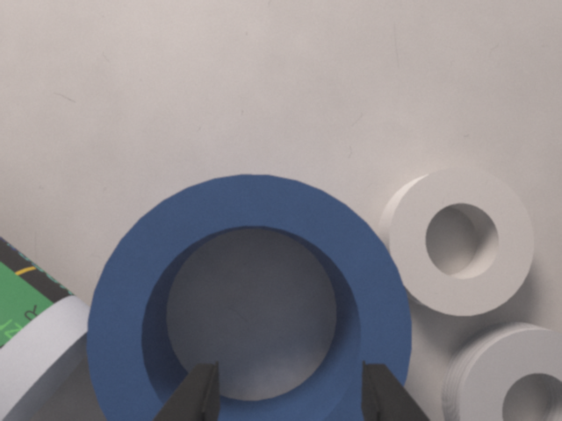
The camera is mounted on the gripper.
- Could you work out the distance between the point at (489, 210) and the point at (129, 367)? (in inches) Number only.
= 6
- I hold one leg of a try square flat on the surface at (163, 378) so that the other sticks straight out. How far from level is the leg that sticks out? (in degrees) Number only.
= 0
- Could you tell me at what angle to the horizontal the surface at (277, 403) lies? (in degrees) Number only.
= 90
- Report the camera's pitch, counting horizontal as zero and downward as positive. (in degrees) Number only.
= 85
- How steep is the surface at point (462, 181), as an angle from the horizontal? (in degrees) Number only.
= 0
